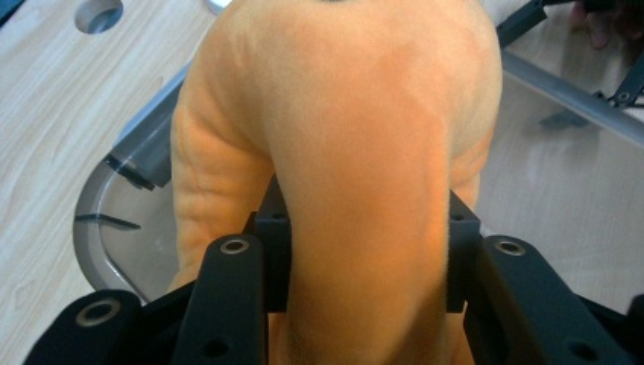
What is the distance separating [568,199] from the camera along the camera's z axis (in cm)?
23.7

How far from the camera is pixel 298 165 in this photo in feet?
0.247

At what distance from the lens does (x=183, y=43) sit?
0.308 m

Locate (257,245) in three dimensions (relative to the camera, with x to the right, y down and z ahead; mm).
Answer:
(-15, 14, 75)

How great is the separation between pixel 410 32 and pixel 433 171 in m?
0.033

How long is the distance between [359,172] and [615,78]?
0.307 meters

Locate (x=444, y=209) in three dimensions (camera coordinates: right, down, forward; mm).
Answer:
(27, 6, 74)

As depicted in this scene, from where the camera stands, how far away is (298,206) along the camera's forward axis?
76mm

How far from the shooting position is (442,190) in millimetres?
74

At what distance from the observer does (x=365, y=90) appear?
0.232 feet

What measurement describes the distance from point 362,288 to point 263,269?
21 mm

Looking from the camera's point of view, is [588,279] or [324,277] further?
[588,279]

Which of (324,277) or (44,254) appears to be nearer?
(324,277)

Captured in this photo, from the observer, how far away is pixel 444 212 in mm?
74

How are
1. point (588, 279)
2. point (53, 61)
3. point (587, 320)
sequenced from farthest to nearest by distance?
point (53, 61) → point (588, 279) → point (587, 320)

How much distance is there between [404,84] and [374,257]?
0.124 ft

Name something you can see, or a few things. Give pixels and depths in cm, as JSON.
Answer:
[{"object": "orange plush toy", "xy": [342, 114], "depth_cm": 7.0}]

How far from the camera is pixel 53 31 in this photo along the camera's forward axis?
1.068 feet
